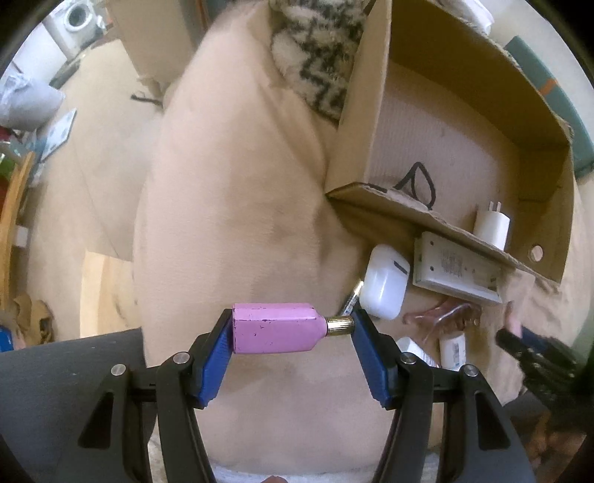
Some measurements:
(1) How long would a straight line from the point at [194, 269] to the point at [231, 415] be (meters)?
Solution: Approx. 0.13 m.
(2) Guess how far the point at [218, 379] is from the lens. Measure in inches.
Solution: Approx. 3 in.
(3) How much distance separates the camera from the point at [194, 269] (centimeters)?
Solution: Approx. 16 cm.
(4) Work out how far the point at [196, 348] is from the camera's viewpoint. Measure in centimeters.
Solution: Approx. 8 cm.
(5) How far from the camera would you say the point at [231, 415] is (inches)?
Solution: Approx. 6 in.
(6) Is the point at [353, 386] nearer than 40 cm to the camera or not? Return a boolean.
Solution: True
